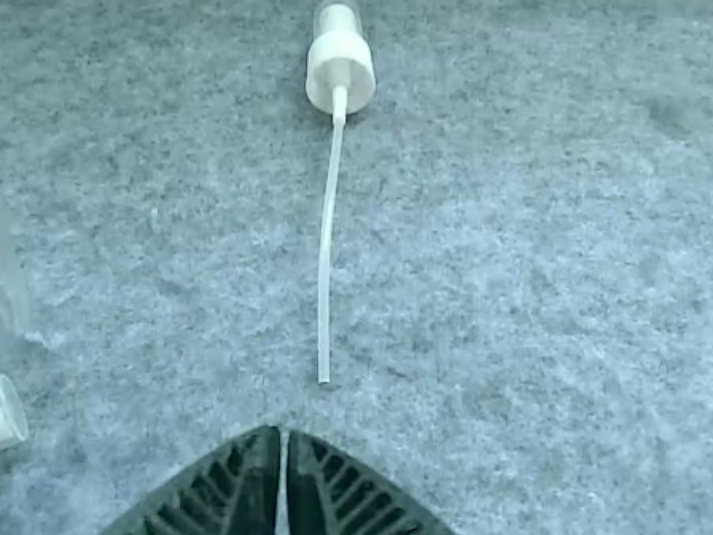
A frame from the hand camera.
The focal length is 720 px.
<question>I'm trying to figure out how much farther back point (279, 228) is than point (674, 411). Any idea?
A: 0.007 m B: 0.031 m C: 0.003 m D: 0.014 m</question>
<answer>B: 0.031 m</answer>
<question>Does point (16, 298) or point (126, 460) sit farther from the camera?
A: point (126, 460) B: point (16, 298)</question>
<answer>B: point (16, 298)</answer>
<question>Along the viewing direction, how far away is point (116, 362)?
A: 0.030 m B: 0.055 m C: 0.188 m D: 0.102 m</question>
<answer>C: 0.188 m</answer>
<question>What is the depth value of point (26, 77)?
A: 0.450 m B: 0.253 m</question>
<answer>B: 0.253 m</answer>
